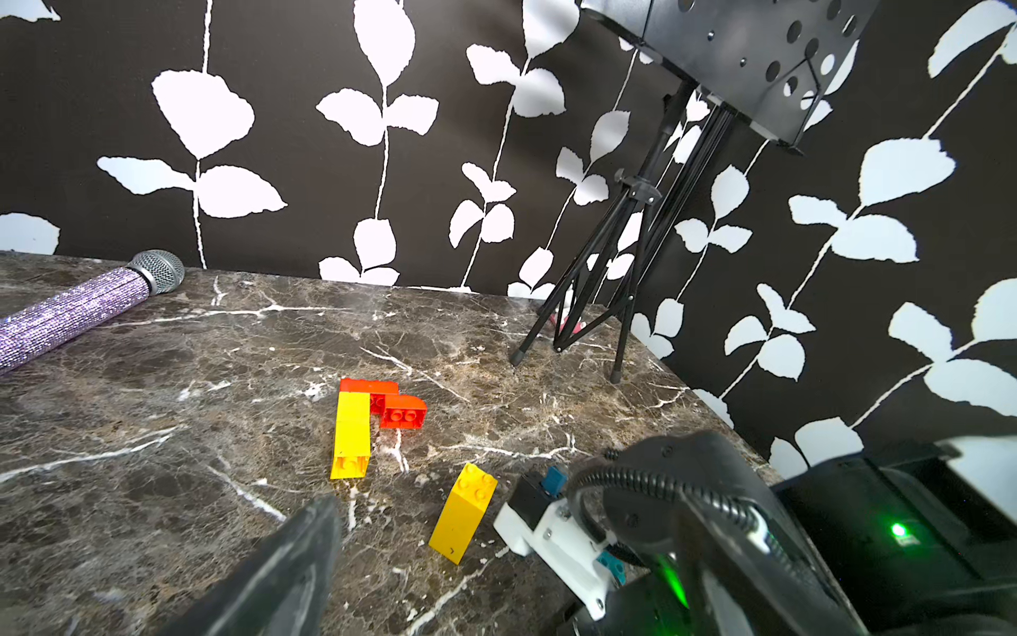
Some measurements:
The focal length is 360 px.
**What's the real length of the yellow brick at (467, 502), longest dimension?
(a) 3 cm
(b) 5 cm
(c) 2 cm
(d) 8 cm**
d

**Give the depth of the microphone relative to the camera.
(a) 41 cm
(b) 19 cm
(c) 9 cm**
a

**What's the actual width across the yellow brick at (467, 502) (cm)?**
3 cm.

